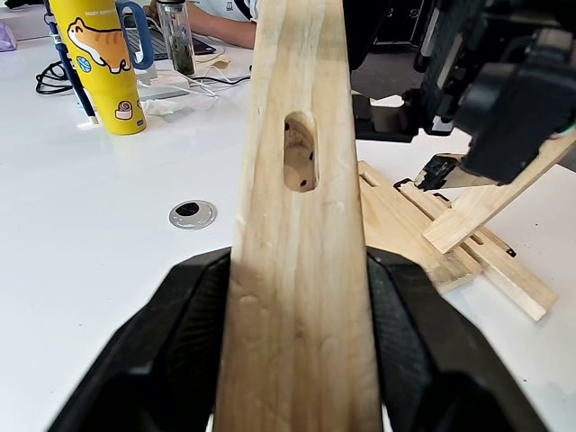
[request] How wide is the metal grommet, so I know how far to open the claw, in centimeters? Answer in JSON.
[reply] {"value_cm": 5.9}
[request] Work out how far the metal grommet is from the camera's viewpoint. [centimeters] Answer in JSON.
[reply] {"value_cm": 36.0}
